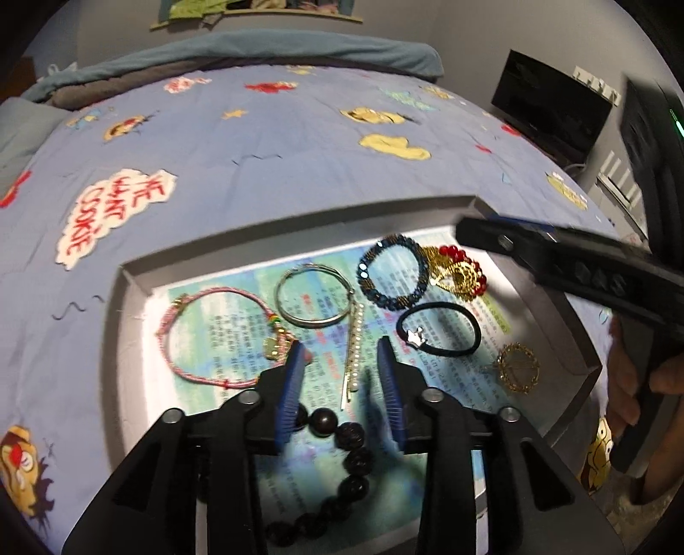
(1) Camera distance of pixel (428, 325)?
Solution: 166 mm
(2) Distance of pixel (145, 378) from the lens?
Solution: 118 mm
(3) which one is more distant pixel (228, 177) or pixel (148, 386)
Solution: pixel (228, 177)
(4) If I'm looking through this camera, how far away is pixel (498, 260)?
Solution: 206 mm
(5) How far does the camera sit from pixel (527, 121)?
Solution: 1008 mm
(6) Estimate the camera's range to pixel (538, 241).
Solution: 86 mm
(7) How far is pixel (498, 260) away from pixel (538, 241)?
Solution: 134 mm
